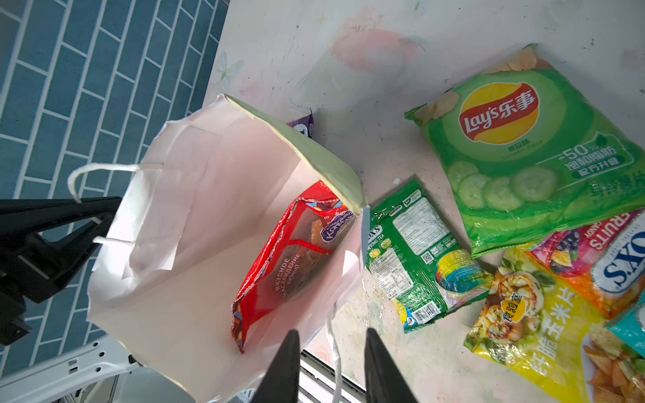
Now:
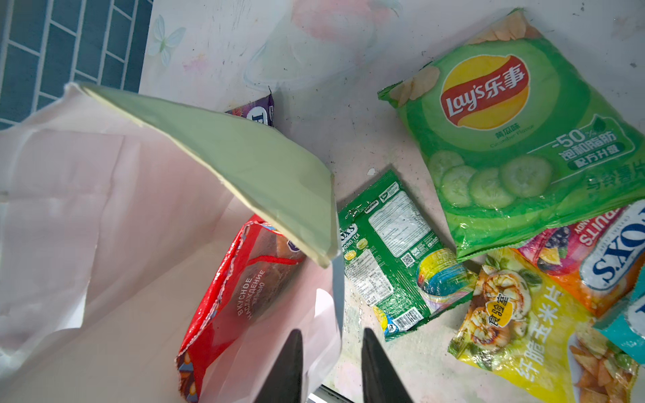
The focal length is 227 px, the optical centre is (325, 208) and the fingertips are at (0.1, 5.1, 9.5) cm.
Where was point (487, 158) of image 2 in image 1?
[500, 168]
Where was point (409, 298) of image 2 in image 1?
[427, 292]
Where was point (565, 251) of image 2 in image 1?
[576, 254]
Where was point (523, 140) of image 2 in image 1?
[532, 153]
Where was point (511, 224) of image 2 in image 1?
[521, 225]
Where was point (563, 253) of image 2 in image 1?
[574, 256]
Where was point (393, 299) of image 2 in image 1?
[412, 293]
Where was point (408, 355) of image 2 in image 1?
[426, 350]
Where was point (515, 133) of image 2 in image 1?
[526, 147]
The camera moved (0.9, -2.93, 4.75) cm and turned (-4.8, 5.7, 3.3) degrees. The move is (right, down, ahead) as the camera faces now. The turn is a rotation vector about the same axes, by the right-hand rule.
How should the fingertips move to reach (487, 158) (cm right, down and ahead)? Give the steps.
In image 1: (500, 168)
Lens distortion: small
Without the rotation = (500, 168) rotated by (4.8, -5.7, -3.3) degrees = (466, 142)
Parallax in x = 466 - 487 = -21 px
Pixels from centre = 466 - 325 = 141 px
Depth = (focal length * move right - pixels from centre * move ahead) / parallax = (227 * 0.9 - 141 * 4.75) / (-21) = (204.3 - 669.75) / (-21) = -465.45 / (-21) = 22.2 cm
Right of the camera ≈ 15.9 cm
Down from the camera ≈ -4.7 cm
From the fingertips = (right, down, depth) - fingertips = (15.9, -4.7, 22.2) - (0.1, 5.1, 9.5) = (15.8, -9.8, 12.7) cm
Is that point where the fingertips would close? no
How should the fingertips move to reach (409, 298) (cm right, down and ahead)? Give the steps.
In image 1: (427, 292)
Lens distortion: small
Without the rotation = (427, 292) rotated by (4.8, -5.7, -3.3) degrees = (403, 263)
Parallax in y = 263 - 298 = -35 px
Pixels from centre = 263 - 208 = 55 px
Depth = (focal length * move down - pixels from centre * move ahead) / parallax = (227 * (-2.93) - 55 * 4.75) / (-35) = (-665.11 - 261.25) / (-35) = -926.36 / (-35) = 26.5 cm
Right of the camera ≈ 9.8 cm
Down from the camera ≈ 9.7 cm
From the fingertips = (right, down, depth) - fingertips = (9.8, 9.7, 26.5) - (0.1, 5.1, 9.5) = (9.7, 4.6, 17.0) cm
Is that point where the fingertips would close? no
